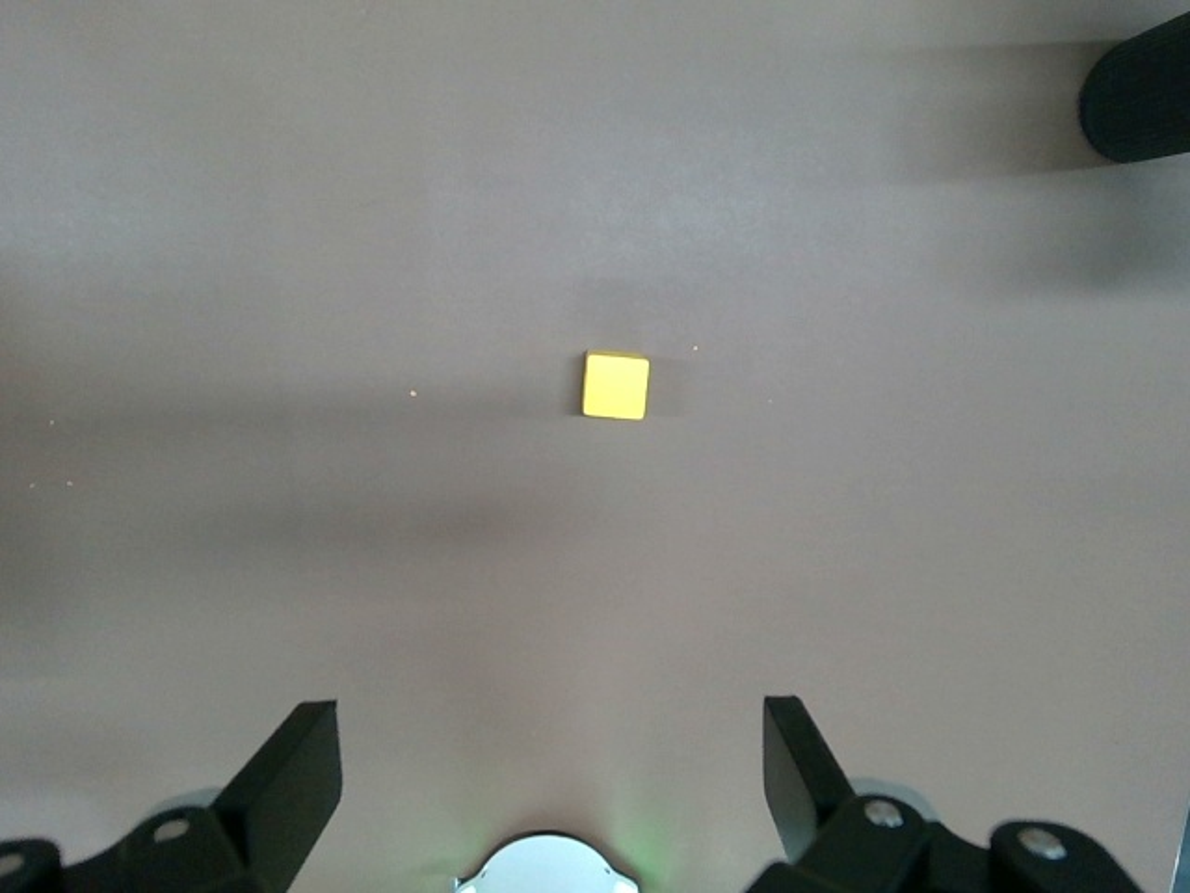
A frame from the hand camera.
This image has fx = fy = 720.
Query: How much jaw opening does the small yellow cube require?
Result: 53 mm
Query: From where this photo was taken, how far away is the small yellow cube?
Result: 586 mm
